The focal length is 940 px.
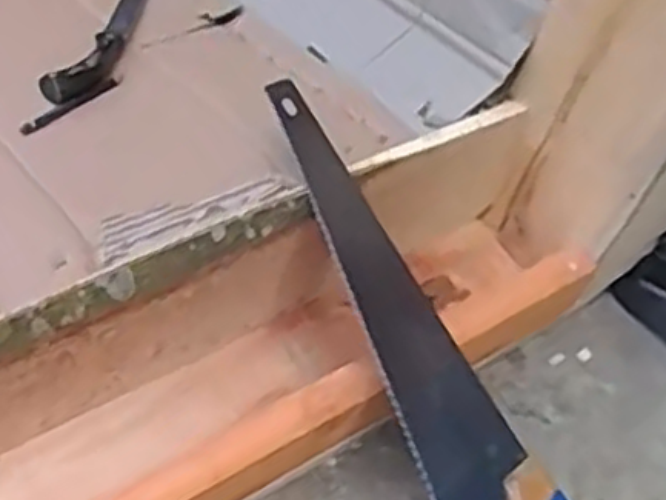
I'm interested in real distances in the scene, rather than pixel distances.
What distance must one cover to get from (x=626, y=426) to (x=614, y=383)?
0.04 meters

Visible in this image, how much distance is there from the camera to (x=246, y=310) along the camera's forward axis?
0.81 m

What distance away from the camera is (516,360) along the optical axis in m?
0.91

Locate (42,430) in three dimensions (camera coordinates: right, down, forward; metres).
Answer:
(-0.234, 0.144, 0.724)

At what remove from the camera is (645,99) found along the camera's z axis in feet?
2.63

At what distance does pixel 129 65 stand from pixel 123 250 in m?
0.24

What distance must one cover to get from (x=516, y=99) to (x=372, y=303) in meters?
0.26

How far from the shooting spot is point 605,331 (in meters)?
0.96

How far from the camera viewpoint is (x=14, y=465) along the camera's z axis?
70.5 centimetres

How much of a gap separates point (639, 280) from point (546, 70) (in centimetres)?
23.8

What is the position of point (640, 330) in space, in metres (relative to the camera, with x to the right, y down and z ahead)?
(0.272, 0.075, 0.961)

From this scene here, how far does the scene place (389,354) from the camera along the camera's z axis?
0.74 meters

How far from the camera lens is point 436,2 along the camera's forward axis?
0.92 meters

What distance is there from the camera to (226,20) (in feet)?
3.17

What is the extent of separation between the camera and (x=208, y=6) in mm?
971

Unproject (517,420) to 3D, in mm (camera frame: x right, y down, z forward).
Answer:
(149, 148, 871)
